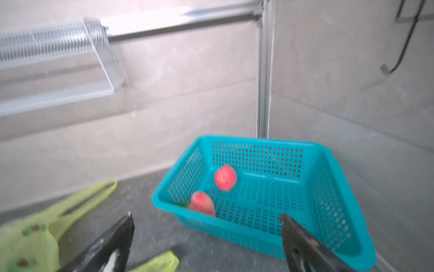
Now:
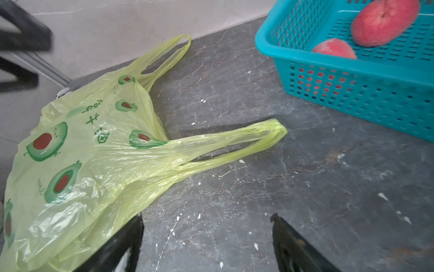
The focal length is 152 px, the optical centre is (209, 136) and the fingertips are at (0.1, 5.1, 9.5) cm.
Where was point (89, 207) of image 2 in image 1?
out of view
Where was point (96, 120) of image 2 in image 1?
out of view
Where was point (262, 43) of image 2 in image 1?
[155, 200]
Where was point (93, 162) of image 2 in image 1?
out of view
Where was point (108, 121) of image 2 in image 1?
out of view
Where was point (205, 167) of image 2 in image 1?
out of view
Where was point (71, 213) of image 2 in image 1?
out of view
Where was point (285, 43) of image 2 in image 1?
[174, 195]
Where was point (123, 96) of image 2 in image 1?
[23, 251]
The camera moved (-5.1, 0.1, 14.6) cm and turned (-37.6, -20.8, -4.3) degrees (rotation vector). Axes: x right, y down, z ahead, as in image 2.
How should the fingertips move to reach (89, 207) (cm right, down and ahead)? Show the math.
Same point in image 1: out of view, so can't triangulate
Estimated depth ≈ 18.7 cm
Right of the camera ≈ -14.7 cm
Down from the camera ≈ 8.1 cm
Offset = (right, down, depth) - fingertips = (-14.7, 8.1, 18.7) - (0.1, 5.1, 9.5) = (-14.8, 3.0, 9.2) cm
Between the fingers? no
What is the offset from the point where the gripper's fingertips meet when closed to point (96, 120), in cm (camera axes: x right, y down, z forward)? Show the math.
Same point in image 1: out of view, so can't triangulate
Estimated depth ≈ 23.2 cm
Right of the camera = (x - centre x) * depth / focal length = (96 - 209) * 23.2 / 152 = -17.2 cm
Down from the camera = (y - centre y) * depth / focal length = (120 - 136) * 23.2 / 152 = -2.4 cm
Offset = (right, down, depth) - fingertips = (-17.2, -2.4, 23.2) - (0.1, 5.1, 9.5) = (-17.3, -7.5, 13.7) cm
Between the fingers? no
